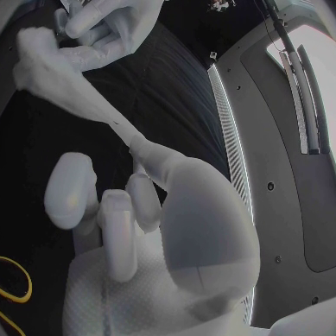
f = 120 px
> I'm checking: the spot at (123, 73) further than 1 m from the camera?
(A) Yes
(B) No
(B) No
